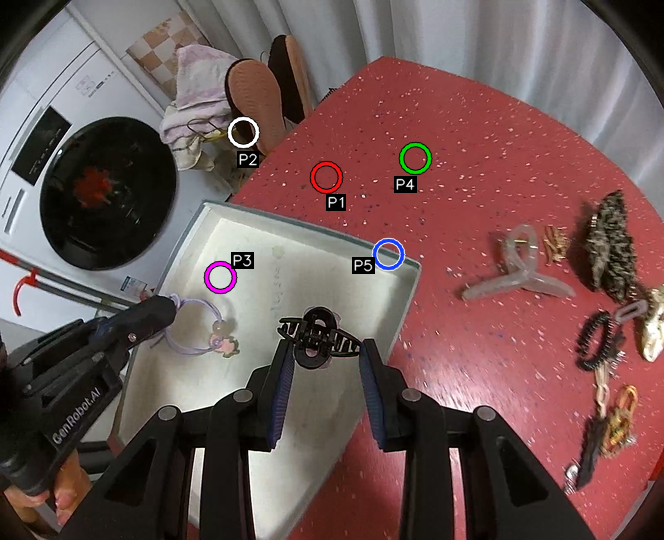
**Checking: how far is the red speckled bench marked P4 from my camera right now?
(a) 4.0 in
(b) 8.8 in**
(b)

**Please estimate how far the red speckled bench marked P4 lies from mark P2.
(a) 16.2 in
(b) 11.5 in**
(a)

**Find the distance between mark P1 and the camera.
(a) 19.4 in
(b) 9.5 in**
(b)

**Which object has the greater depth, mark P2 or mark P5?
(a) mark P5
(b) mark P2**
(b)

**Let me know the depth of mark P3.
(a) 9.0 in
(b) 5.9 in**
(a)

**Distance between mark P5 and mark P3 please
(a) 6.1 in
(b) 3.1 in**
(a)

